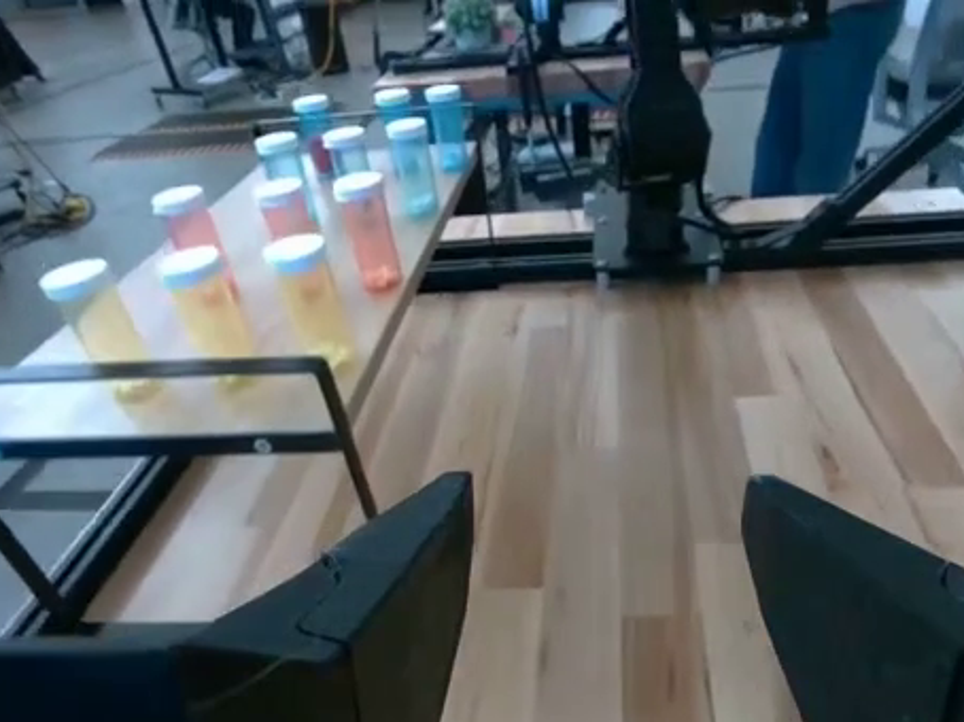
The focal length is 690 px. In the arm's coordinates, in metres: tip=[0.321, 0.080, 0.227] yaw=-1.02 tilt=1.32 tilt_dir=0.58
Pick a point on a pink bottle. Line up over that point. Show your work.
Pink bottle: pixel (357, 190)
Going straight down, the gripper lands: below the picture
Gap right in the picture ≈ -0.117 m
Gap up in the picture ≈ 0.269 m
Picture right, in the arm's axes = (cos(yaw), sin(yaw)) = (cos(-1.02), sin(-1.02)) = (0.523, -0.852)
Picture up, in the arm's axes = (-sin(yaw), cos(yaw)) = (0.852, 0.523)
Move = gap right · picture right + gap up · picture up = -0.117 · (0.523, -0.852) + 0.269 · (0.852, 0.523) = (0.168, 0.240) m
New position = tip + move = (0.321, 0.080) + (0.168, 0.240) = (0.489, 0.320) m
Distance to move = √(0.168² + 0.240²) = 0.293 m
Lined up before the move (within 0.02 m)? 0.293 ≥ 0.02, so no
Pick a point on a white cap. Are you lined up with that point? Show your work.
White cap: pixel (75, 279)
Going straight down, the gripper lands: below the picture
Gap right in the picture ≈ -0.222 m
Gap up in the picture ≈ 0.188 m
Picture right, in the arm's axes = (cos(yaw), sin(yaw)) = (cos(-1.02), sin(-1.02)) = (0.523, -0.852)
Picture up, in the arm's axes = (-sin(yaw), cos(yaw)) = (0.852, 0.523)
Move = gap right · picture right + gap up · picture up = -0.222 · (0.523, -0.852) + 0.188 · (0.852, 0.523) = (0.044, 0.287) m
New position = tip + move = (0.321, 0.080) + (0.044, 0.287) = (0.365, 0.367) m
Distance to move = √(0.044² + 0.287²) = 0.290 m
Lined up (within 0.02 m)? 0.290 ≥ 0.02, so no
